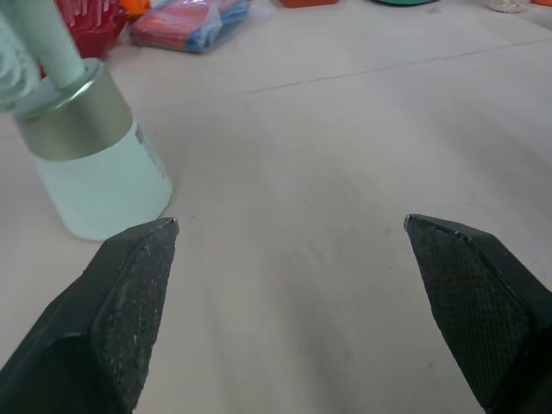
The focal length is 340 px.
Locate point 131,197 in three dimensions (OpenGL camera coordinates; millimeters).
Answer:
(-95, 6, -223)

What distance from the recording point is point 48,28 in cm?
15.6

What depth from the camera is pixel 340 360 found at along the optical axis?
17.9 cm

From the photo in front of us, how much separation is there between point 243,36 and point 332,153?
269 millimetres

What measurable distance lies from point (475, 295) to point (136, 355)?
7.2 centimetres

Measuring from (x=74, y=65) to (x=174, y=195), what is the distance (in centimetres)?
11.3

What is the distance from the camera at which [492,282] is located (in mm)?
66

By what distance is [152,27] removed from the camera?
1.429 feet

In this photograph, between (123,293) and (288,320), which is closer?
(123,293)

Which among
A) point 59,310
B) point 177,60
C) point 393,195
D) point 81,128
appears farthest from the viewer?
point 177,60

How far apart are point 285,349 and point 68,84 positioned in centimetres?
18.4

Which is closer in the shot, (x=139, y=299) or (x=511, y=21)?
(x=139, y=299)

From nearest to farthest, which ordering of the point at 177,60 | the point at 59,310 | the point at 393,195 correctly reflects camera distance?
the point at 59,310, the point at 393,195, the point at 177,60

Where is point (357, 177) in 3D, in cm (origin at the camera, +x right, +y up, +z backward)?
(6.5, 2.4, -27.3)

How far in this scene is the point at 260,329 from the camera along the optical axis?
0.647ft

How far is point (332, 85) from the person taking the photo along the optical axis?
36.3cm

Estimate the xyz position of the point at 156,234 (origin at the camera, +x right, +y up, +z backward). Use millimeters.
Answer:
(-30, -7, -85)

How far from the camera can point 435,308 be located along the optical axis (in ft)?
0.282

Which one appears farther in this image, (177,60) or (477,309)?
(177,60)

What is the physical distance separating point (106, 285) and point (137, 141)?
17.3 centimetres

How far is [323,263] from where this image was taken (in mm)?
224

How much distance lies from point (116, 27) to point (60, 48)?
310 millimetres

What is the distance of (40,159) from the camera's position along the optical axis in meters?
0.194
